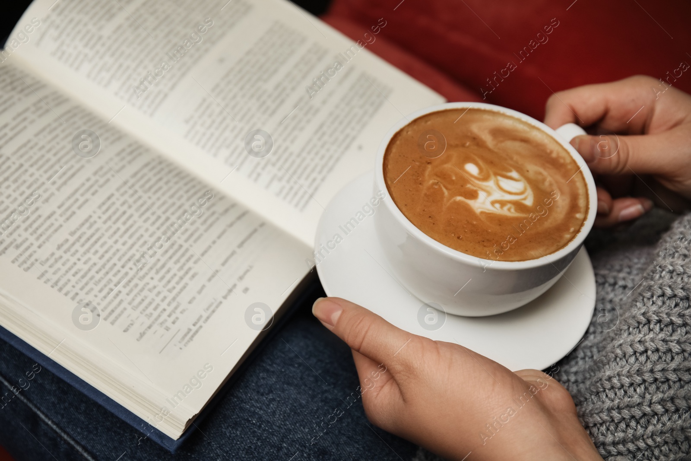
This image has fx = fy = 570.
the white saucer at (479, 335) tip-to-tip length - 6.1 inches
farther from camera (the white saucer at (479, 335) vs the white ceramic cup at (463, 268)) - the white saucer
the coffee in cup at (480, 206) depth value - 11.4 inches
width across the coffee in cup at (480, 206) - 4.2 inches
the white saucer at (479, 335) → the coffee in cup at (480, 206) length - 2.9 inches
